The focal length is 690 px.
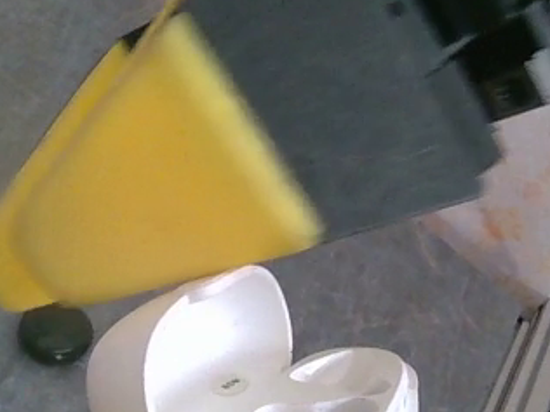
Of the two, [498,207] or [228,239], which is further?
[498,207]

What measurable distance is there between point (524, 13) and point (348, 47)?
0.045 meters

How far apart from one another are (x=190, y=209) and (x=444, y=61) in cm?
5.3

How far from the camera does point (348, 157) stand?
0.312 feet

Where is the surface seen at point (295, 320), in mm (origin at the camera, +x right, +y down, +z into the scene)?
(18, 101, 594)

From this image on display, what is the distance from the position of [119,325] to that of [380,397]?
0.112 feet

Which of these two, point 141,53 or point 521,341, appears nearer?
point 141,53

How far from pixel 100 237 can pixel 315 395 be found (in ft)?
0.117

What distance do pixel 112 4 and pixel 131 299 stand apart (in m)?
0.427

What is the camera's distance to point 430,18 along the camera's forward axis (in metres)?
0.119

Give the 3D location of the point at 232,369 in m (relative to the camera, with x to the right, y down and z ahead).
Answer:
(-0.006, 0.023, 0.096)

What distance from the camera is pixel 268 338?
0.106 m

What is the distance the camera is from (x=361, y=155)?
0.316 ft

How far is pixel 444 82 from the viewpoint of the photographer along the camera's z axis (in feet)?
0.370

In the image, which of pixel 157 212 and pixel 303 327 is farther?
pixel 303 327

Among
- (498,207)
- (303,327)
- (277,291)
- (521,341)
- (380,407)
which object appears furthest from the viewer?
(498,207)

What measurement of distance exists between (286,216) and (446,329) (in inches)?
24.69

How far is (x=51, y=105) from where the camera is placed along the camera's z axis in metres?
0.648

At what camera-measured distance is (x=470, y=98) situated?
0.383ft

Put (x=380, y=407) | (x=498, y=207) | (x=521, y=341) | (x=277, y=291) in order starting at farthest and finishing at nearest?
(x=498, y=207) > (x=521, y=341) > (x=277, y=291) > (x=380, y=407)

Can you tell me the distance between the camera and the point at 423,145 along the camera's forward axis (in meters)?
0.102

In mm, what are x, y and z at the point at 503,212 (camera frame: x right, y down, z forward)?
(270, 9, 800)

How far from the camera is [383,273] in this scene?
69.7 centimetres
